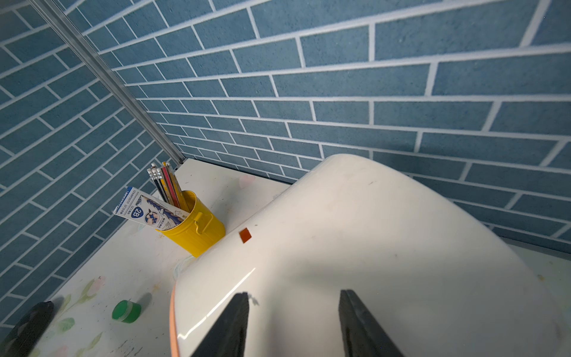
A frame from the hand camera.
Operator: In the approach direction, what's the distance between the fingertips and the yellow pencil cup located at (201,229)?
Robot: ~0.258 m
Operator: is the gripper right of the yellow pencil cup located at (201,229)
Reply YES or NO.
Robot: YES
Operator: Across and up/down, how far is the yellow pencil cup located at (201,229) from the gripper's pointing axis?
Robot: 0.178 m left, 0.167 m down
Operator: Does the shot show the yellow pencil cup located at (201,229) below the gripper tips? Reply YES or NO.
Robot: NO
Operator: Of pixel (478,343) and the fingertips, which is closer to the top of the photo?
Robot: the fingertips
